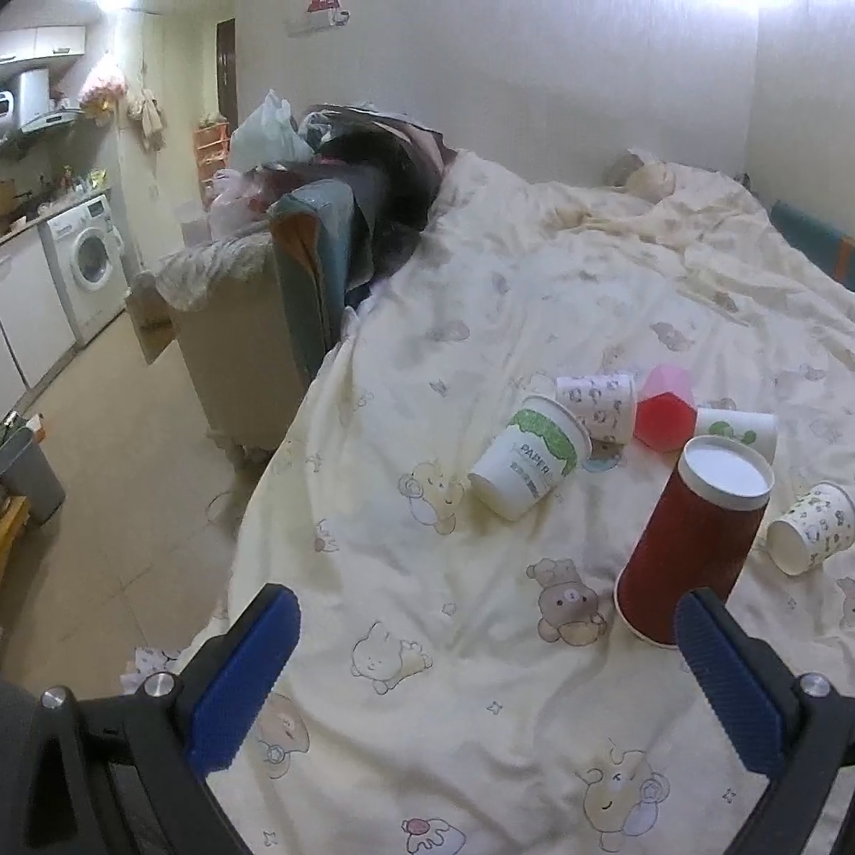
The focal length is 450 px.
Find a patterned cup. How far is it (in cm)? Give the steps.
Location: (598, 403)
Edge pixels: (594, 375), (598, 442)
Apparent span = sqrt((598 - 594)^2 + (442 - 375)^2) = 67 px
Actual span: about 6.3 cm
Depth = focal length * actual span / apparent span = 450 * 6.3 / 67 = 42.3 cm
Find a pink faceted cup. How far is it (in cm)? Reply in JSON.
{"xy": [663, 412], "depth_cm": 40.2}
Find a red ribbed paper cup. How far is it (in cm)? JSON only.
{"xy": [688, 536], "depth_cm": 23.0}
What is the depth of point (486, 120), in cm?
125.8
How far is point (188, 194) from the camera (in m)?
2.21
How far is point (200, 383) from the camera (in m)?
0.85
